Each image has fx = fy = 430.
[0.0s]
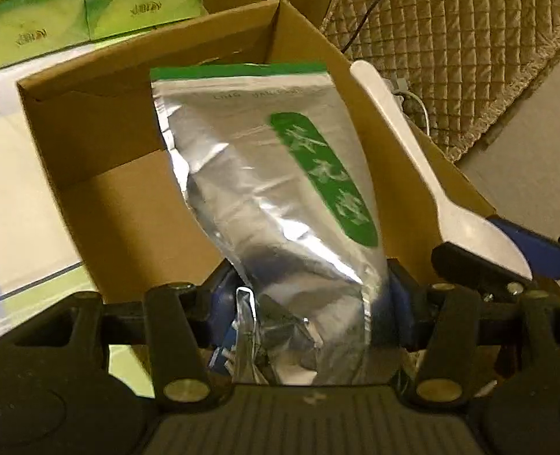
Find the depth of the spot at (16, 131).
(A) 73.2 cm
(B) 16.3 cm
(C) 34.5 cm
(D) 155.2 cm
C
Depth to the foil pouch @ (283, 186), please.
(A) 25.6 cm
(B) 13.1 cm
B
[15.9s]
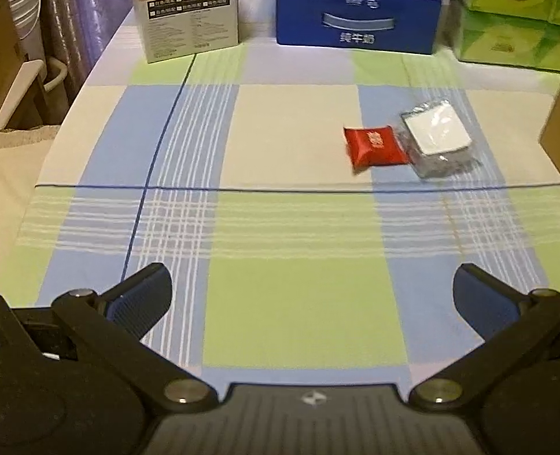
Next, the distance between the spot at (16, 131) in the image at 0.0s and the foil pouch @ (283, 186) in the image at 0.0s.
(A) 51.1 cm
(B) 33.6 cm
B
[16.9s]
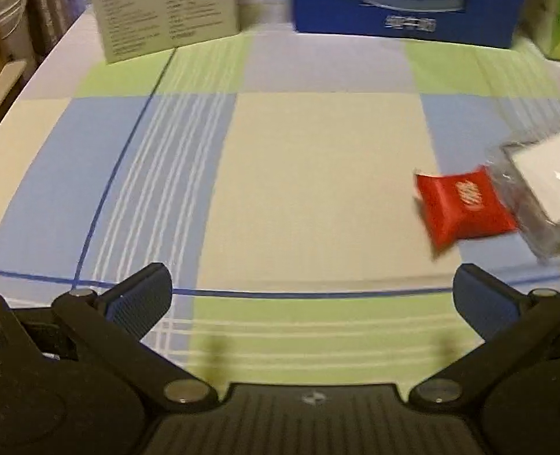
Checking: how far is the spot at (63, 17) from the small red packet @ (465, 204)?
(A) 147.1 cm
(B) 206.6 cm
A
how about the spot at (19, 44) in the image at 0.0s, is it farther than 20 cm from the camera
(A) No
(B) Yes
B
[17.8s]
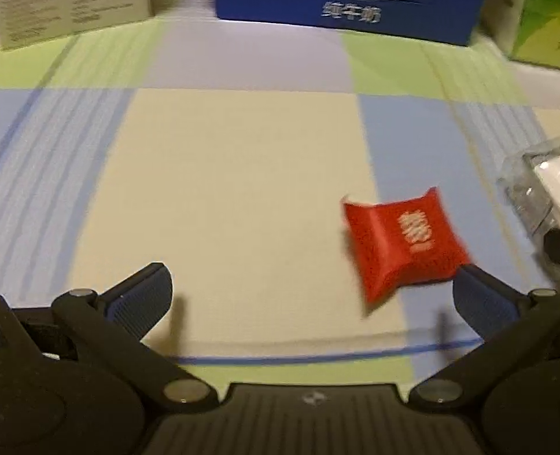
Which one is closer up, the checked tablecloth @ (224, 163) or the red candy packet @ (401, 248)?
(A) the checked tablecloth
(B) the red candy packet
B
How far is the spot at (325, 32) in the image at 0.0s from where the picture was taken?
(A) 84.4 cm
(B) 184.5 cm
A
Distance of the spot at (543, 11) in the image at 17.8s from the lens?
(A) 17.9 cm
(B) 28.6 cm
B
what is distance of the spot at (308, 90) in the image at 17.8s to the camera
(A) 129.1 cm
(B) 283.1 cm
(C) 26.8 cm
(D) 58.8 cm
C
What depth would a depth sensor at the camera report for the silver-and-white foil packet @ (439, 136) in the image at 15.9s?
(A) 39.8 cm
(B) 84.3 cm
A
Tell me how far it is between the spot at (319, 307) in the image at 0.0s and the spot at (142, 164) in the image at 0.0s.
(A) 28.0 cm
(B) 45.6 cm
A
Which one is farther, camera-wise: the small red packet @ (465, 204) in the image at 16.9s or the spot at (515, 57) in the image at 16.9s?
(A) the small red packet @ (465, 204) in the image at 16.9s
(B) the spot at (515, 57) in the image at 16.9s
B
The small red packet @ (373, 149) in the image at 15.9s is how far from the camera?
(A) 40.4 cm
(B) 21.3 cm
A
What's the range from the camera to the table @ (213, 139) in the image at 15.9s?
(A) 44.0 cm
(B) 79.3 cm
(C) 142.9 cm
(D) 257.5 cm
A
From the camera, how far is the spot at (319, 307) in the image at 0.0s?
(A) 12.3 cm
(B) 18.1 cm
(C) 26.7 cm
A
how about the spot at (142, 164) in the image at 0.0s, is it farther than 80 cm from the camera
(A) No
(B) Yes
A
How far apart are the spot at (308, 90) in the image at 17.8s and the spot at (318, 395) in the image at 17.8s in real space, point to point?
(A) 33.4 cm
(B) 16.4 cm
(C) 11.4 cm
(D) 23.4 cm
D
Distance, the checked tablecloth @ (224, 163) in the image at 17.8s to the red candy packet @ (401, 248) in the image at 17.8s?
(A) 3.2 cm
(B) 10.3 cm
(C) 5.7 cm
B
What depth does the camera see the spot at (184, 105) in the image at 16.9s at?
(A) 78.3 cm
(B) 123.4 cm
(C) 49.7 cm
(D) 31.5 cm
D
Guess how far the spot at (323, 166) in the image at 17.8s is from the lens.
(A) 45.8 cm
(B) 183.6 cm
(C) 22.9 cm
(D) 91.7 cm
C
